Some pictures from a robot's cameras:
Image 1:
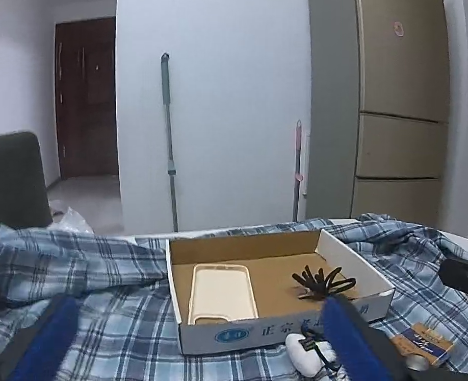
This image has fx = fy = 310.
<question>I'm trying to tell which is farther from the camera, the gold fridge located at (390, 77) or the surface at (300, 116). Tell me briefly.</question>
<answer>The surface at (300, 116), it's more distant.</answer>
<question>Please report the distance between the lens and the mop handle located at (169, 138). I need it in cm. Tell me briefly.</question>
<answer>142.3 cm, roughly.</answer>
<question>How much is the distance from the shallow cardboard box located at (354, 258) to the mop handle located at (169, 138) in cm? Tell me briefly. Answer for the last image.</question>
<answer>Straight line: 117.6 cm.</answer>
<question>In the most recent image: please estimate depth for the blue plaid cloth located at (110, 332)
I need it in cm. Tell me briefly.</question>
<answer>Around 28.4 cm.</answer>
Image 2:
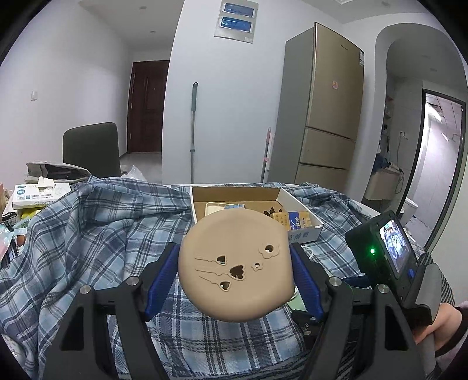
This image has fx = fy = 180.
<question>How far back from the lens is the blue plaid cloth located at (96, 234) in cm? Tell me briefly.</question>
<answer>It's roughly 23.6 cm from the lens.</answer>
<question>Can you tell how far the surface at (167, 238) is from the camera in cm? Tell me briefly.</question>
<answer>I'd estimate 29.5 cm.</answer>
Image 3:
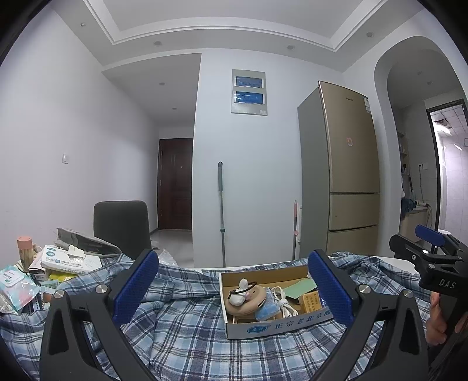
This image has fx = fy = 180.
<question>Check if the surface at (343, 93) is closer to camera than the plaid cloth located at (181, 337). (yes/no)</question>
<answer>no</answer>
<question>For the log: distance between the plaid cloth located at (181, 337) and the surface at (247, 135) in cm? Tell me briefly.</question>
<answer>Best guess: 149.2 cm.</answer>
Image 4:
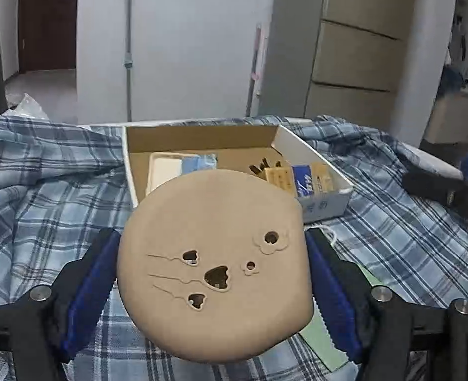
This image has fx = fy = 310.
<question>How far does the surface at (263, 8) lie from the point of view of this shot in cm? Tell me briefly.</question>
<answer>It's roughly 133.2 cm from the lens.</answer>
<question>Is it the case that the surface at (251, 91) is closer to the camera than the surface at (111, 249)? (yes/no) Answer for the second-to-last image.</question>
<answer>no</answer>
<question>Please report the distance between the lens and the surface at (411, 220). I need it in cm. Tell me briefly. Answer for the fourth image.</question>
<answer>36.3 cm, roughly.</answer>
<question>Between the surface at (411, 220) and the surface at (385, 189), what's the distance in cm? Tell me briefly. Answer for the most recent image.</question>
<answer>It comes to 8.0 cm.</answer>
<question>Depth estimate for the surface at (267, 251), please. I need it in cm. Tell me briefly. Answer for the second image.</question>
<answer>The surface at (267, 251) sits about 10.0 cm away.</answer>
